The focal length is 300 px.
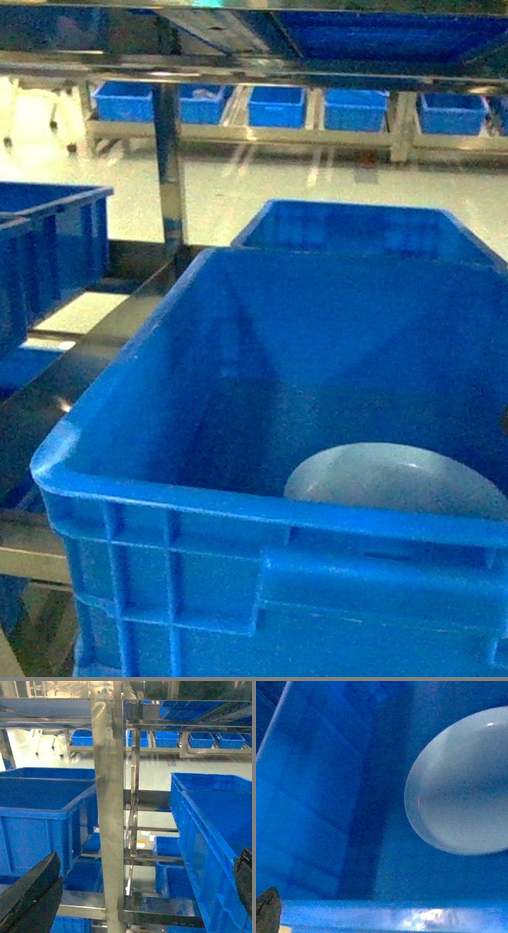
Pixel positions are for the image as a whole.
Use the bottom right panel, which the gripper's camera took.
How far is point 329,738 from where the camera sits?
43.8 centimetres

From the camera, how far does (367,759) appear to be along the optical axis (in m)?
0.498

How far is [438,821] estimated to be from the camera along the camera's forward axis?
0.369 metres

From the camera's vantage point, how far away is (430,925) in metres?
0.145

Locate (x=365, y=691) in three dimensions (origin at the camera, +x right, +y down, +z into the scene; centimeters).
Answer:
(-2.9, -19.7, 53.3)

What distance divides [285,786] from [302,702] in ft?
0.404

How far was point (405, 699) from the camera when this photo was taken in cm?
52.0

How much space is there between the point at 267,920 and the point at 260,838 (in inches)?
9.74

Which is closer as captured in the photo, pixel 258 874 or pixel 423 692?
pixel 258 874

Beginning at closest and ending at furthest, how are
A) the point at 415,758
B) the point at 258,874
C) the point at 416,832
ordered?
1. the point at 258,874
2. the point at 416,832
3. the point at 415,758

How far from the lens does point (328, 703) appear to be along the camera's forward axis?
450mm

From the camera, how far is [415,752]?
17.82 inches

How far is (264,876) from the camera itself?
306 mm

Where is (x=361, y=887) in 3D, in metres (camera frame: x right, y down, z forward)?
(-0.027, 0.104, 0.384)

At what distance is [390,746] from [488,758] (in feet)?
0.548

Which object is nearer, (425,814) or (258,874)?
(258,874)

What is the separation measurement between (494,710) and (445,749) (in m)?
0.073
